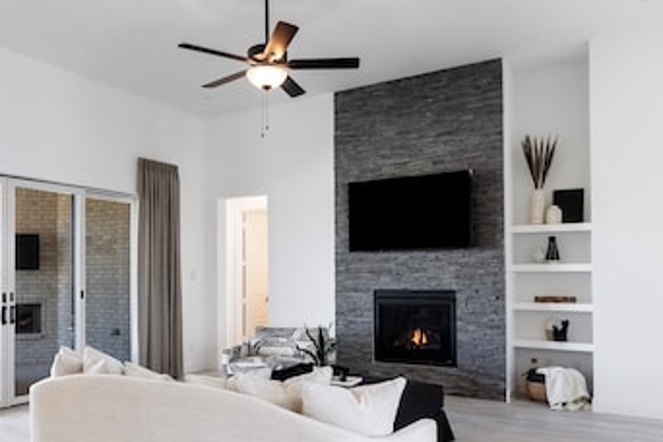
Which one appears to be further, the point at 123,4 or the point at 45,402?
the point at 123,4

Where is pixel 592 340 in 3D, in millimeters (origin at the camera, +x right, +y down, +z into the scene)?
(2490, 1166, 5666)

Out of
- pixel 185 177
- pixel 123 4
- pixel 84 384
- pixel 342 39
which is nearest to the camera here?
pixel 84 384

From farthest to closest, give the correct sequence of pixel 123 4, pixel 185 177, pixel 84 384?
pixel 185 177, pixel 123 4, pixel 84 384

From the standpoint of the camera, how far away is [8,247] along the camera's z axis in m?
5.30

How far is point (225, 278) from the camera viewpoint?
7.68 metres

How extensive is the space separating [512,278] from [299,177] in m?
2.73

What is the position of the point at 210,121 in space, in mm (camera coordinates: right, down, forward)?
(-1673, -1343, 7807)

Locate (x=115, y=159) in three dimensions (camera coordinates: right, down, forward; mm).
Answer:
(-2483, -687, 6430)

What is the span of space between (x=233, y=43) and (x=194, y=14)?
621 millimetres

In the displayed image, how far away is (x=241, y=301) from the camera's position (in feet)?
26.6

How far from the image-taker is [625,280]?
210 inches

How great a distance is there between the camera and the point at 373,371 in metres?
6.43

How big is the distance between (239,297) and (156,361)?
1776 millimetres

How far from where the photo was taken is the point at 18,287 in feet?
17.5

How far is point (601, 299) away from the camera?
540cm

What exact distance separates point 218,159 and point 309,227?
1695mm

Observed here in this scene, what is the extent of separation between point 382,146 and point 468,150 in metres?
0.95

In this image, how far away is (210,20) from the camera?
482 cm

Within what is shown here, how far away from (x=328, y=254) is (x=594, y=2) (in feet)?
11.7

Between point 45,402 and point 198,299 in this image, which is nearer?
point 45,402

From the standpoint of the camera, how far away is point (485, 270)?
593 cm

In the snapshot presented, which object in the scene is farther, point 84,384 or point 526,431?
point 526,431
